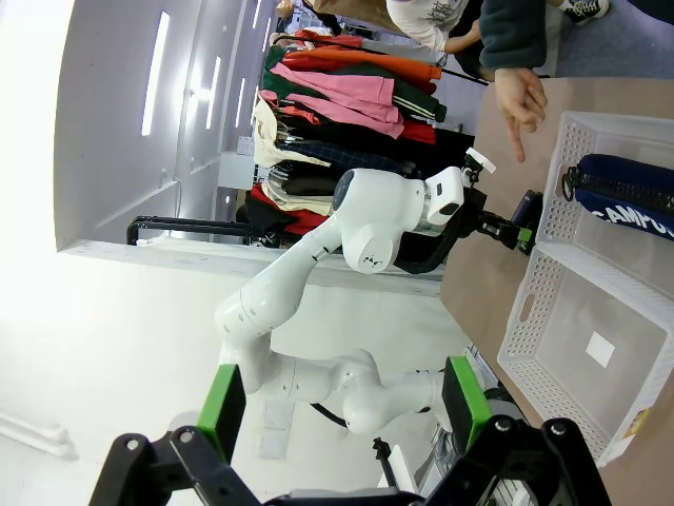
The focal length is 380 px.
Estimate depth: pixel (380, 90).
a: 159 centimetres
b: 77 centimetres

a

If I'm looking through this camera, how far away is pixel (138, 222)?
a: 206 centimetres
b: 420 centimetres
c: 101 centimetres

a

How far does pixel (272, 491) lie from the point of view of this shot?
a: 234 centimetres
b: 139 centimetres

a

